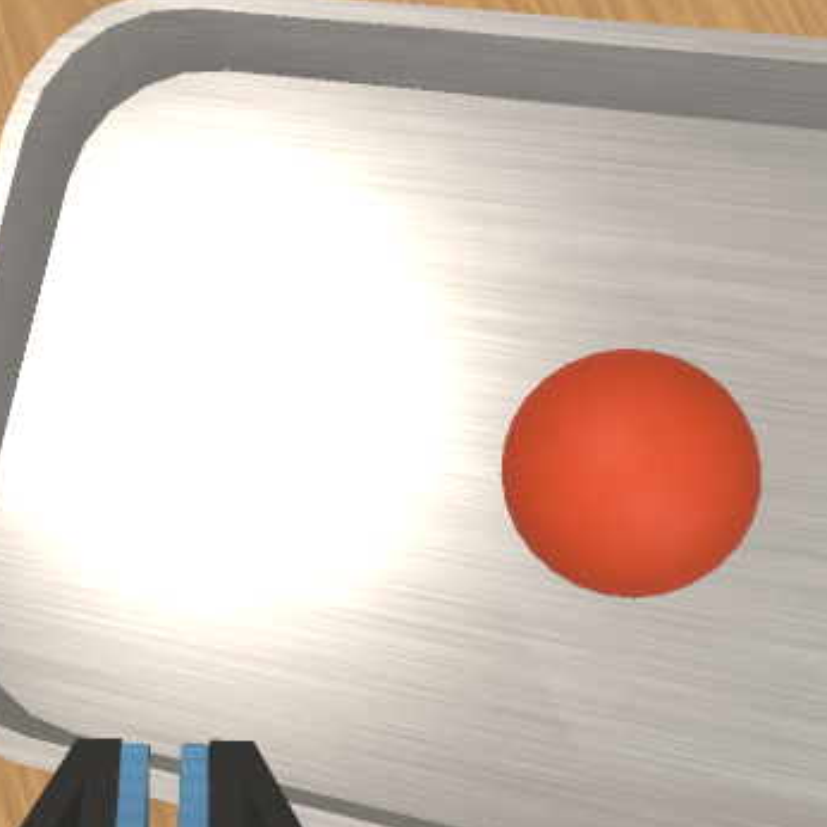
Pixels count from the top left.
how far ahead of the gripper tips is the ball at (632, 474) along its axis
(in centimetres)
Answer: 7.5 cm.
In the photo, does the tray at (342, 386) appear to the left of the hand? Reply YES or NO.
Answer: NO.
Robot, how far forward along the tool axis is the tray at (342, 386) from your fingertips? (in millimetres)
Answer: 127 mm.
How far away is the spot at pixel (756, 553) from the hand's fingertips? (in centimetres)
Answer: 14.4 cm.
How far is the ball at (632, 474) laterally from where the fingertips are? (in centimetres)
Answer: 6.5 cm right.
